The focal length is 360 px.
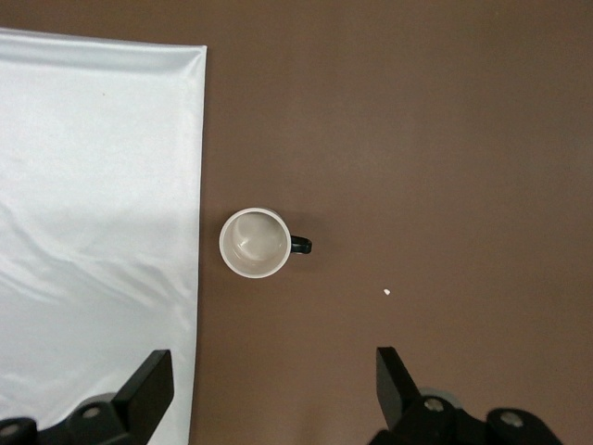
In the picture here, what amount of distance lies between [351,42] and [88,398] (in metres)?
0.699

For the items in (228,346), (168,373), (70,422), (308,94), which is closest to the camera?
(70,422)

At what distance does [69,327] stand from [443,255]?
1.999 ft

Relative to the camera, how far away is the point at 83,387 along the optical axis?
57.7cm

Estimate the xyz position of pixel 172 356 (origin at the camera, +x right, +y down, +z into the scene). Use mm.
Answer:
(-203, 214, 575)

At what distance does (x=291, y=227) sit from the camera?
1.847 ft

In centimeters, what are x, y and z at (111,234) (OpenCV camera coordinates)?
(-29.0, 1.6, 55.3)

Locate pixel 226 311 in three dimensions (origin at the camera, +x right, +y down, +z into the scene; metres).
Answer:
(-0.116, 0.139, 0.574)

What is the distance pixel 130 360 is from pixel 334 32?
602 millimetres

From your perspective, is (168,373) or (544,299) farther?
(544,299)

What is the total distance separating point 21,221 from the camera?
54.5 centimetres

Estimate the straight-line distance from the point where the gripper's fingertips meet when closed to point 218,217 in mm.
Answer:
415

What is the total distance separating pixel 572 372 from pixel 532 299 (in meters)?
0.150

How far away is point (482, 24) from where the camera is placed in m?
0.537

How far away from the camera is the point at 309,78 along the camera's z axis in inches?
21.17

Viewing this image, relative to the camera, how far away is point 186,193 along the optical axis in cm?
55.0

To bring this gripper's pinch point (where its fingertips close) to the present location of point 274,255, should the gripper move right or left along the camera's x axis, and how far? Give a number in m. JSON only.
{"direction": "left", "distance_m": 0.026}

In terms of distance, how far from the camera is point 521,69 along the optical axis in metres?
0.547

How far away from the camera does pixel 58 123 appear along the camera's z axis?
0.531 m

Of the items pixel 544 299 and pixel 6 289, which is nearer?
pixel 6 289

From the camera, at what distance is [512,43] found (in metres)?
0.542

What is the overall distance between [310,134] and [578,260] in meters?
0.485

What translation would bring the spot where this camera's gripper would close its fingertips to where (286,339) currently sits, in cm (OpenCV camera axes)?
(-0.9, 12.9, 41.9)

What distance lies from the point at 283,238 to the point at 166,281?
19.8 centimetres

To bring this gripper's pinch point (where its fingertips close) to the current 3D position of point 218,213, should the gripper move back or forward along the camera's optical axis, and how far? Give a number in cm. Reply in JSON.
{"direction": "forward", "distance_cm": 39.3}

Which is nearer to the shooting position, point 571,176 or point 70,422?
point 70,422

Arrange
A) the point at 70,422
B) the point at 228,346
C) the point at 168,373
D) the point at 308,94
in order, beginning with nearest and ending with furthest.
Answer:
the point at 70,422
the point at 168,373
the point at 308,94
the point at 228,346
